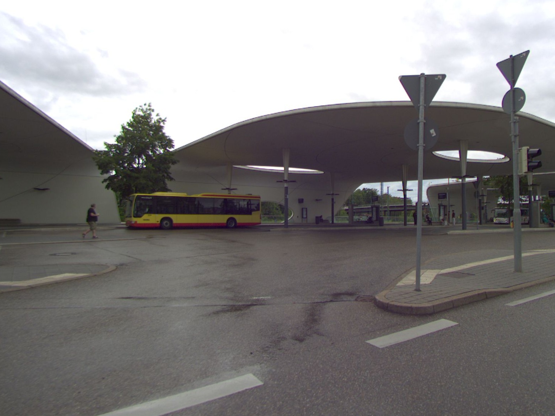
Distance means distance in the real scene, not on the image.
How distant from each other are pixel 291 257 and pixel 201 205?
25.7 meters

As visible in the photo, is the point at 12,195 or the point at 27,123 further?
the point at 12,195

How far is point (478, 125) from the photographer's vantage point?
24774 millimetres

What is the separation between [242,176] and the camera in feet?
171

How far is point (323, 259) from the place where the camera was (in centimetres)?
1146

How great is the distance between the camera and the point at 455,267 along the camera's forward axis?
9009mm

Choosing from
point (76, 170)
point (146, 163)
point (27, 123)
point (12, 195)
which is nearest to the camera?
point (27, 123)

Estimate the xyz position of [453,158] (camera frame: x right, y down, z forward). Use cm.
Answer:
(1956, -532, 4103)

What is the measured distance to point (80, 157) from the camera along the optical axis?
3957cm

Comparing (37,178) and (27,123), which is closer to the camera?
(27,123)

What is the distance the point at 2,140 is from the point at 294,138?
73.3 feet

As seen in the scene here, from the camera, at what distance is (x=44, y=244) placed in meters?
16.9

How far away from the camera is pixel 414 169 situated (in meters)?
45.5

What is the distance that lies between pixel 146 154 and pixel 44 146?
7927mm

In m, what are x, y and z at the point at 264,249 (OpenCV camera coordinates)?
(-0.50, 1.54, 14.58)

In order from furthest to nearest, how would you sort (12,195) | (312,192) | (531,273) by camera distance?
(312,192) → (12,195) → (531,273)

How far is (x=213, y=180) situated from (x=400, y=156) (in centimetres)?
2480

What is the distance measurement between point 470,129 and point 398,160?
13.4 meters

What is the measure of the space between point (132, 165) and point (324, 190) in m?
34.2

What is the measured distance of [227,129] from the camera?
94.3 feet

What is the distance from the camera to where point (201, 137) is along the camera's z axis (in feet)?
107

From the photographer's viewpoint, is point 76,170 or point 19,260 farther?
point 76,170

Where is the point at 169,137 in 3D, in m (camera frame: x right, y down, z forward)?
(-10.05, -6.39, 35.96)
